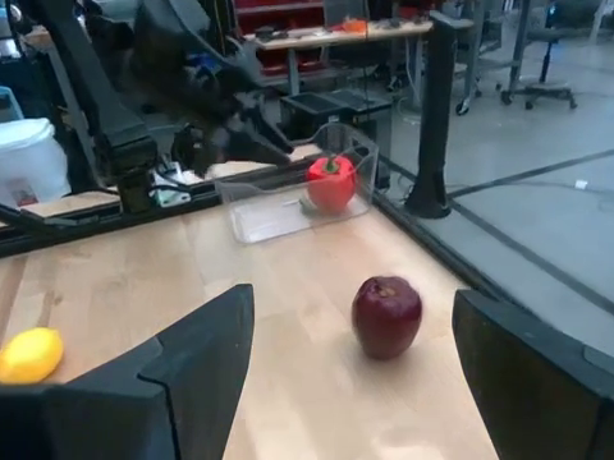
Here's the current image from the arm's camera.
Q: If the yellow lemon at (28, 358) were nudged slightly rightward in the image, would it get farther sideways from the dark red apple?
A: no
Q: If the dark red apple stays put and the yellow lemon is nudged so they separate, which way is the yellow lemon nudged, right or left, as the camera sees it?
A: left
